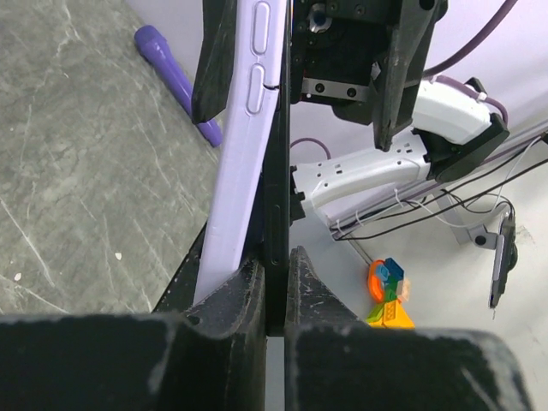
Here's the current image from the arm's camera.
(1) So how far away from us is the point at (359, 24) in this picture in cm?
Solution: 21.5
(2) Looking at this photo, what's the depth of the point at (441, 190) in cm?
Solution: 80.0
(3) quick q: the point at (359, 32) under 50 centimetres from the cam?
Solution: yes
